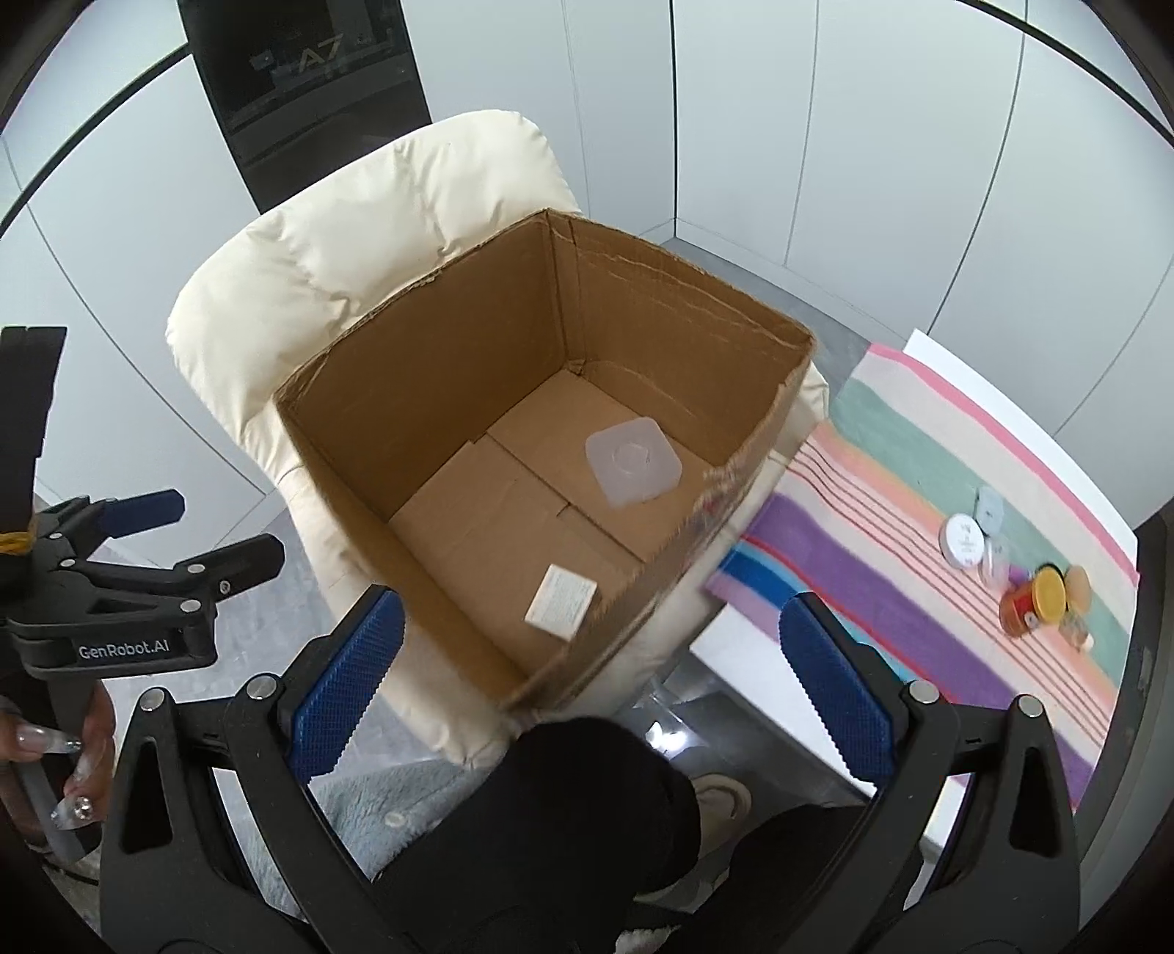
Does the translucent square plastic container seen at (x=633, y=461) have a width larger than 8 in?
No.
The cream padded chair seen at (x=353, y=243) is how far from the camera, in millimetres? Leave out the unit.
405
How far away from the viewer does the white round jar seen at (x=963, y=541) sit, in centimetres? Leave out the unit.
32.6
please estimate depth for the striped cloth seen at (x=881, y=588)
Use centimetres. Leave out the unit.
33.4
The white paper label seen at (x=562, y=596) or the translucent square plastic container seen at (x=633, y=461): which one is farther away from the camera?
translucent square plastic container
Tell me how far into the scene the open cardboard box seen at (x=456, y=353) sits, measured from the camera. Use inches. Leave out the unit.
15.6
